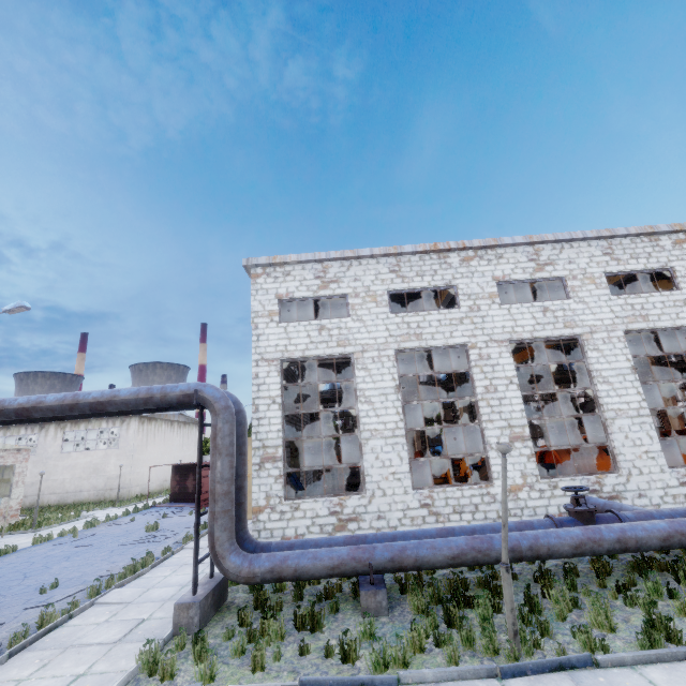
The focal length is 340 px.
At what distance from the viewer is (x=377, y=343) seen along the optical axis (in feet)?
44.3

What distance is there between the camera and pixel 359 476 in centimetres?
2395

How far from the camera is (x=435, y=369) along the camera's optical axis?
3173cm

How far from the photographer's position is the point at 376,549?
25.1 feet

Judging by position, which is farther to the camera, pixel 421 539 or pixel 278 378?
pixel 278 378

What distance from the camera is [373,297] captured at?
14.1m

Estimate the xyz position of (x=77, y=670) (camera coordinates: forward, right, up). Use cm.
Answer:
(621, -480, -593)

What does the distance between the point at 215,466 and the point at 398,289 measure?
9549 millimetres

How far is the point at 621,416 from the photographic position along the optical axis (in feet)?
41.2

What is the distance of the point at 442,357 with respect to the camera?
105 ft

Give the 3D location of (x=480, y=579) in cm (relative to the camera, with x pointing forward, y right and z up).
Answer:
(819, 329, -564)

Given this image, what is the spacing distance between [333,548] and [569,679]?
450 centimetres

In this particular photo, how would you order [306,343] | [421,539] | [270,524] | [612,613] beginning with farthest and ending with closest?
[306,343]
[270,524]
[421,539]
[612,613]

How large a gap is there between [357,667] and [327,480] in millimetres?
24451

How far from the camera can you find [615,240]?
47.9ft

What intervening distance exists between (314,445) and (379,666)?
24.3 metres

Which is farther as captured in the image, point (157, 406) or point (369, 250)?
point (369, 250)

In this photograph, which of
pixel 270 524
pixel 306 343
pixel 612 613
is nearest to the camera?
pixel 612 613

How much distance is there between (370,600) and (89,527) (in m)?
20.8

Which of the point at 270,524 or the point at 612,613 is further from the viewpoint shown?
the point at 270,524

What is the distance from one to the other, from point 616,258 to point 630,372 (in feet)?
16.0

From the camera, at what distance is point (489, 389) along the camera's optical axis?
12.9 metres

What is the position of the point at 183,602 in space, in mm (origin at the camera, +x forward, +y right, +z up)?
(7270, -3374, -5509)
